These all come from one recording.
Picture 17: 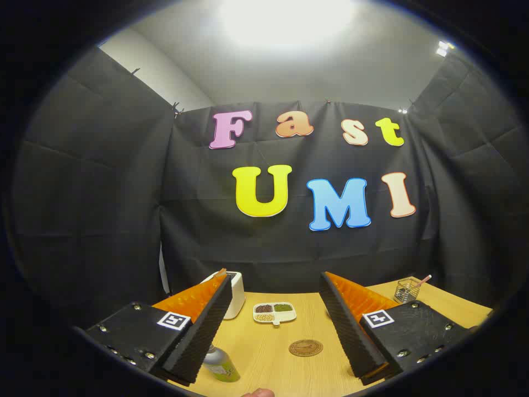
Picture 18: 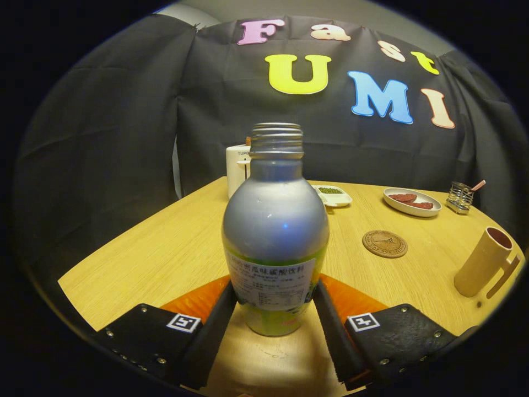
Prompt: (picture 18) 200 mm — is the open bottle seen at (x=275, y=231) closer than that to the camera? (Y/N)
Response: Y

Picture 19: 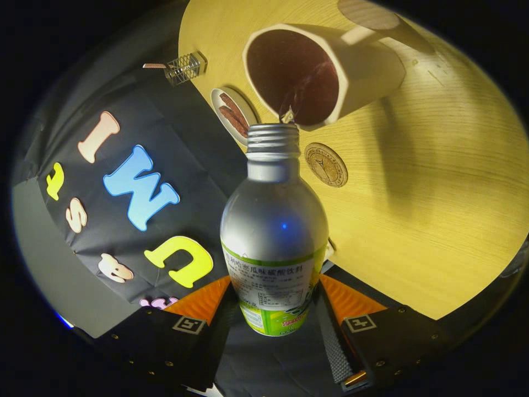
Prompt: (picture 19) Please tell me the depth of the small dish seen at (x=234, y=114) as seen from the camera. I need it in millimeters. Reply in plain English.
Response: The small dish seen at (x=234, y=114) lies at roughly 405 mm from the camera.

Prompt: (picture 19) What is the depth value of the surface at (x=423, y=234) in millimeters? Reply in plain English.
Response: The picture puts the surface at (x=423, y=234) at a depth of 179 mm.

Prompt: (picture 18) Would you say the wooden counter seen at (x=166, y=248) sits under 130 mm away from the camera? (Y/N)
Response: N

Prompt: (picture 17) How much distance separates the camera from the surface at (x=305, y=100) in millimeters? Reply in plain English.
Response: The estimated depth of the surface at (x=305, y=100) from the camera is 1188 mm.

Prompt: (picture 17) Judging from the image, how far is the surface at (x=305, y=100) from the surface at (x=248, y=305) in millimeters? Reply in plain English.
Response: Taking depth into account, the surface at (x=305, y=100) and the surface at (x=248, y=305) are 1584 mm apart.

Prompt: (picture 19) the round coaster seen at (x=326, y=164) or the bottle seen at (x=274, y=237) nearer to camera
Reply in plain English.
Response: Of the round coaster seen at (x=326, y=164) and the bottle seen at (x=274, y=237), the lower depth value goes to the bottle.

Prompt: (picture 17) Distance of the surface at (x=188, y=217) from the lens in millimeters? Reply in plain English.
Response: The scene depth at the surface at (x=188, y=217) is 935 mm.

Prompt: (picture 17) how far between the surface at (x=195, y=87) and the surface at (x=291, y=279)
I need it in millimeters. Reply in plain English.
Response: The distance of the surface at (x=195, y=87) from the surface at (x=291, y=279) is about 2450 mm.

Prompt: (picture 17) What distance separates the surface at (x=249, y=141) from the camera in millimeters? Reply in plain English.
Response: In camera coordinates, the surface at (x=249, y=141) has a depth of 1000 mm.

